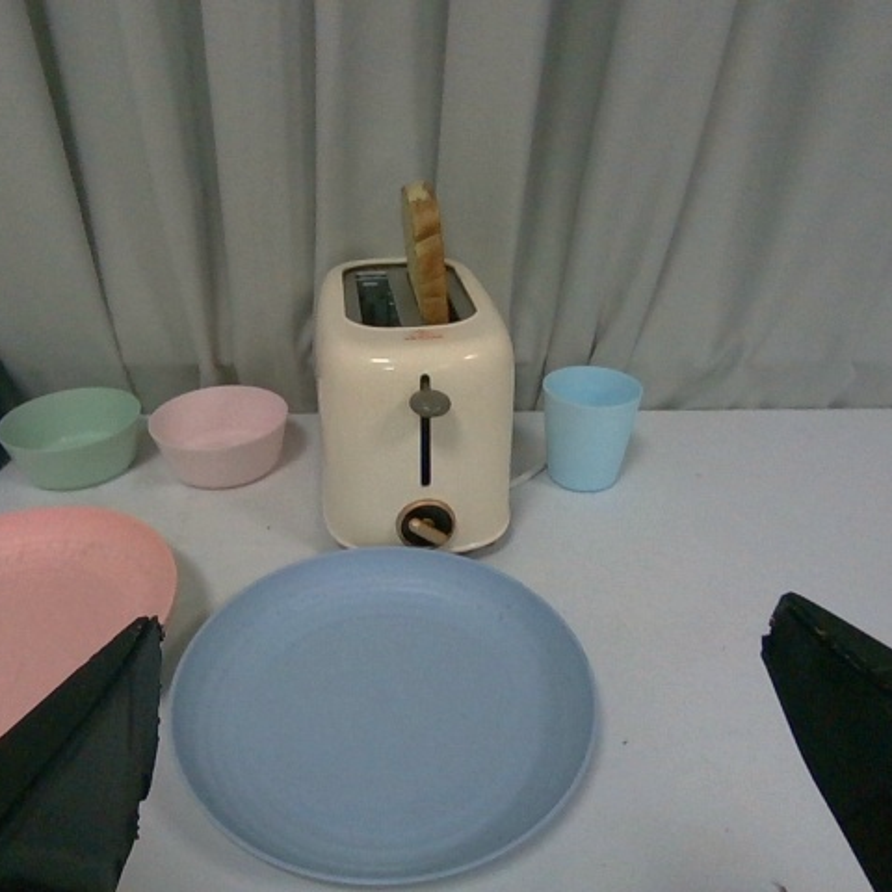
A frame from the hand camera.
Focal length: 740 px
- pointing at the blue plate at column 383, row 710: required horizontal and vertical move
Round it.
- 0 centimetres left, then 26 centimetres down
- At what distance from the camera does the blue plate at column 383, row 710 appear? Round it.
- about 41 centimetres
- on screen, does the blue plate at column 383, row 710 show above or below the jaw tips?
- below
